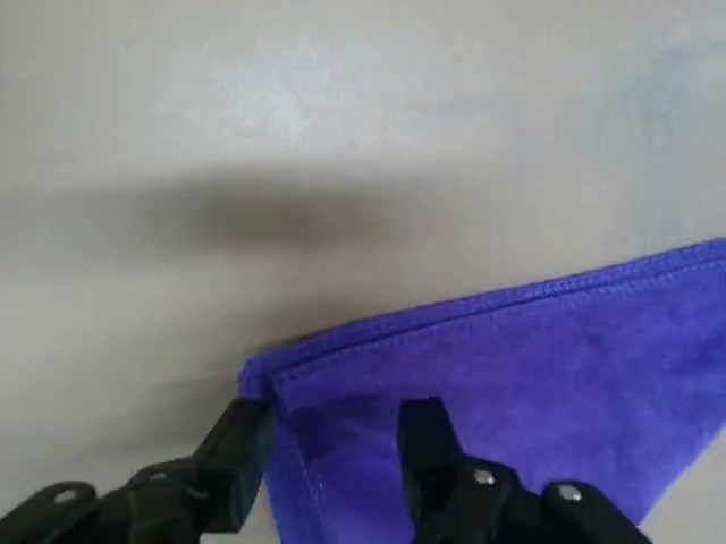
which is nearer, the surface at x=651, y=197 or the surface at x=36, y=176 the surface at x=36, y=176
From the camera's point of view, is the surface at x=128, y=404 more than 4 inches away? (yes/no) yes
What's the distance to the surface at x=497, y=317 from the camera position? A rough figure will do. approx. 7 inches
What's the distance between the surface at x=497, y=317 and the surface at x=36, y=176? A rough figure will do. approx. 7 inches
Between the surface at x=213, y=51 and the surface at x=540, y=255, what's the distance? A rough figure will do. approx. 6 inches
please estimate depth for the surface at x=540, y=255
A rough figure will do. approx. 7 inches
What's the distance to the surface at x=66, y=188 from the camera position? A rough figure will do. approx. 6 inches
